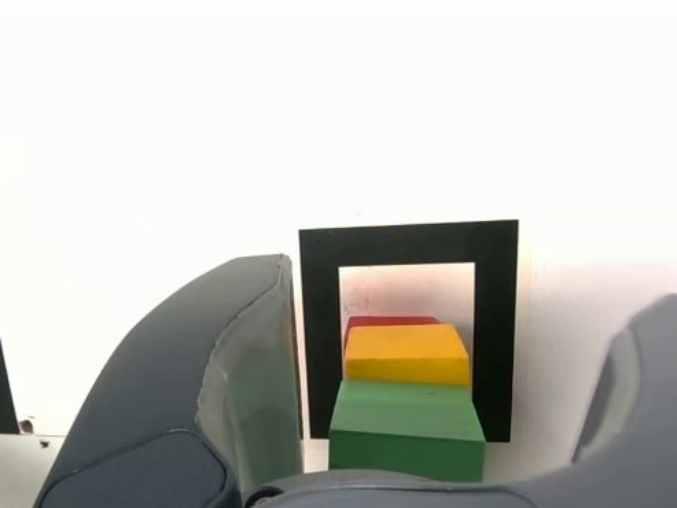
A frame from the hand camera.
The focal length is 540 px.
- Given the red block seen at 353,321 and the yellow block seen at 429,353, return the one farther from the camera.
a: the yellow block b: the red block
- b
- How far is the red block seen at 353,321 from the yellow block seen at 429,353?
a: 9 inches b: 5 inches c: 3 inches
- c
